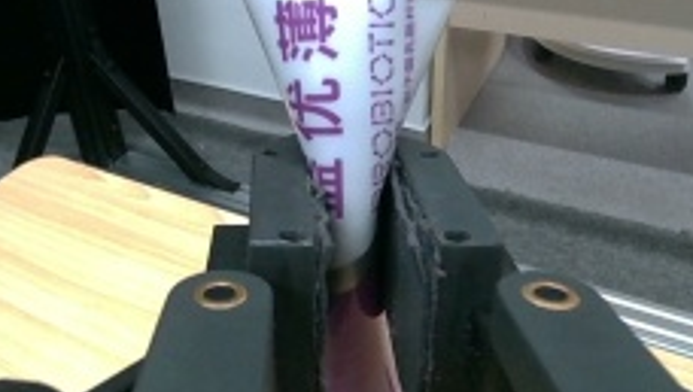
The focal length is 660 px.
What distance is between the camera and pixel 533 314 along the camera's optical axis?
7.0 centimetres

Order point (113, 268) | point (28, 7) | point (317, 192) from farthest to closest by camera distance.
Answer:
point (28, 7)
point (113, 268)
point (317, 192)

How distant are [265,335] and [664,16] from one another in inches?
50.16

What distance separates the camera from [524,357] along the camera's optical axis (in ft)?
0.22

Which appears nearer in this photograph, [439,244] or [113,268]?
[439,244]

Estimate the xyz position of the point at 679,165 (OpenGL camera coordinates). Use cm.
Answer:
(70.7, 6.8, -147.3)

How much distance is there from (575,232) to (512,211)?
0.412 feet

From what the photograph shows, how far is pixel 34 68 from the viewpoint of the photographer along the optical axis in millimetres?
1584

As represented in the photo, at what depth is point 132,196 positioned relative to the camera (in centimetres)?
48.9

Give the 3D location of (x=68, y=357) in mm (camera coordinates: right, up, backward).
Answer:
(-160, -93, -374)

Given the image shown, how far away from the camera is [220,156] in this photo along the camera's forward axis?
1580mm

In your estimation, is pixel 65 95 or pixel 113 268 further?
pixel 65 95

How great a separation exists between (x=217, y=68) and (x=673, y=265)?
1.10 meters

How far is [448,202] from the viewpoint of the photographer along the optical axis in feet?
0.28

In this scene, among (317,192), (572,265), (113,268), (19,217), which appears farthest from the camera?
(572,265)

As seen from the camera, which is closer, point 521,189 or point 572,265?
point 572,265

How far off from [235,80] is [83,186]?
1187mm

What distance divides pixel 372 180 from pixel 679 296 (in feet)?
4.11

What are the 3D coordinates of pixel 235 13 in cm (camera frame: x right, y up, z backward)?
(-26.4, 43.4, -153.0)

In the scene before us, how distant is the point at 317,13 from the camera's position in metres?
0.07

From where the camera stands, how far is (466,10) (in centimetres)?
131.7

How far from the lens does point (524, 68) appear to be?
1.83 metres

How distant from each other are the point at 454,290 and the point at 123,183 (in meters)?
0.46
